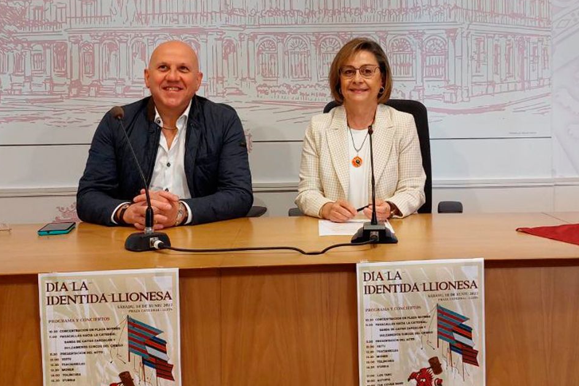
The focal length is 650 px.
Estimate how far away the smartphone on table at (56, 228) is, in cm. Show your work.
Edges: (38, 229), (75, 227)
True size ≈ 11.2 cm
Apparent size = √((75 - 38)² + (229 - 227)²) = 37 px
Distance from the camera = focal length × true size / apparent size = 650 × 11.2 / 37 = 196.8 cm
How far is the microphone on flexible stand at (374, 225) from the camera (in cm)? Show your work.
Edges: (372, 126), (372, 243)
True size ≈ 30.4 cm
Apparent size = 243 - 126 = 117 px
Distance from the camera = focal length × true size / apparent size = 650 × 30.4 / 117 = 168.9 cm
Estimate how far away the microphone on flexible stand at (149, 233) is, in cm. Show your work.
Edges: (122, 106), (139, 252)
True size ≈ 37.8 cm
Apparent size = √((139 - 122)² + (252 - 106)²) = 147 px
Distance from the camera = focal length × true size / apparent size = 650 × 37.8 / 147 = 167.1 cm
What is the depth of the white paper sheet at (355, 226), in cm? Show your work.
Edges: (318, 228), (392, 227)
True size ≈ 22.6 cm
Apparent size = √((392 - 318)² + (228 - 227)²) = 74 px
Distance from the camera = focal length × true size / apparent size = 650 × 22.6 / 74 = 198.5 cm
